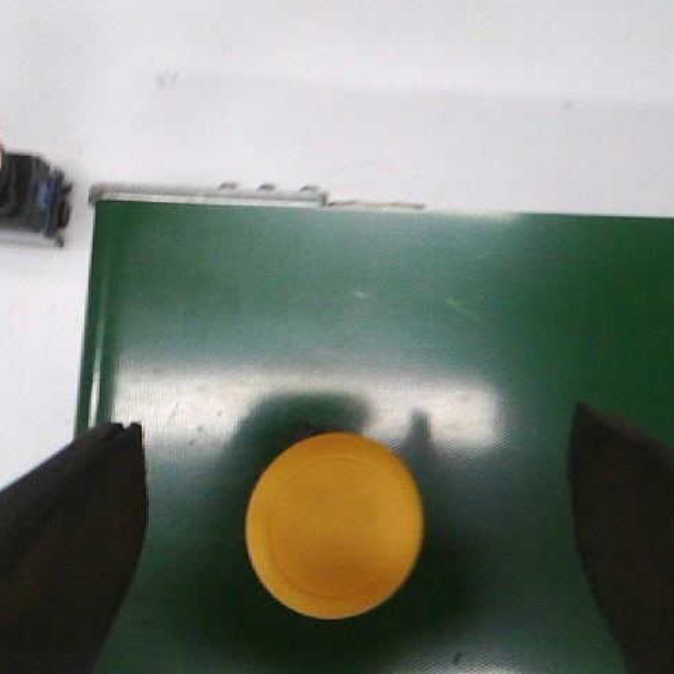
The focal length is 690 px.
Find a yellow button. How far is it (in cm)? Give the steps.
Pixel: (334, 516)
Opposite edges: (269, 591), (399, 461)
Size in pixels = √((399 − 269)² + (591 − 461)²) = 184 px
True size ≈ 3.8 cm
Distance = focal length × true size / size in pixels = 690 × 3.8 / 184 = 14.2 cm
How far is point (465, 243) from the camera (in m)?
0.233
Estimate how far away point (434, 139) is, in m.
0.308
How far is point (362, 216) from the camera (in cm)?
23.2
